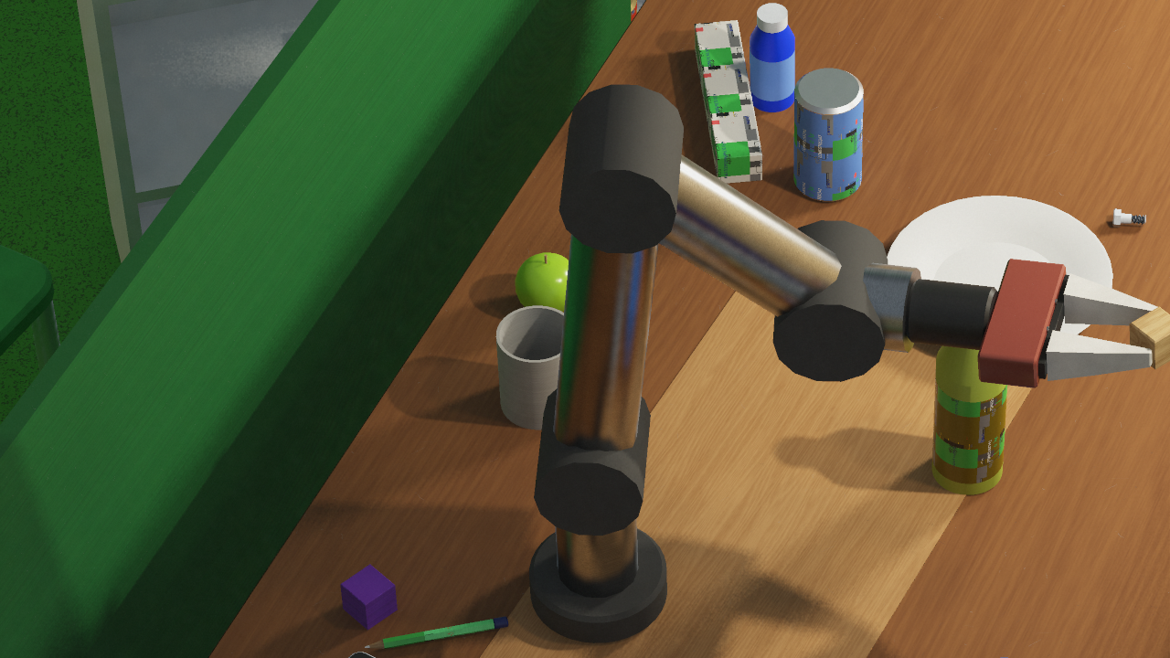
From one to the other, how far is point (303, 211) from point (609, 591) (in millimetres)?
616

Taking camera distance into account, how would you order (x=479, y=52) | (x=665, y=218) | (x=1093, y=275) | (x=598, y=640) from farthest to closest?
(x=479, y=52) → (x=1093, y=275) → (x=598, y=640) → (x=665, y=218)

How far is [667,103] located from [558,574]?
1.718 ft

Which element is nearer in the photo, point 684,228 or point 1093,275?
point 684,228

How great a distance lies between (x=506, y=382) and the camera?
3.80 metres

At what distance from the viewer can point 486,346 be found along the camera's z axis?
12.808ft

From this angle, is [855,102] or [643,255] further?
[855,102]

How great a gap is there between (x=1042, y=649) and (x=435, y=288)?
104.5 cm

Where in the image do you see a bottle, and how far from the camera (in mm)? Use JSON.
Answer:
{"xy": [772, 59], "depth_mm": 4073}

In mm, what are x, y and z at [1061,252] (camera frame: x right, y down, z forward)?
(454, -73, 3953)

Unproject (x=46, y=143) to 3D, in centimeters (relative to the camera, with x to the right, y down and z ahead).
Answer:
(-70.3, -24.1, 541.2)

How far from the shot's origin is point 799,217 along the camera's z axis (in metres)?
4.01

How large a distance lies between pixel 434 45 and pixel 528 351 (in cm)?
51.2

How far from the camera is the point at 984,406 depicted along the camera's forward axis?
366.9 cm

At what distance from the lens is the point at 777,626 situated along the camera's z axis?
3.65m

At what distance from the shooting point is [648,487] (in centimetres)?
376.8

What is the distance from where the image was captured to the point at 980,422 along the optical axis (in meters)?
3.68

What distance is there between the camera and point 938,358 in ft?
12.04
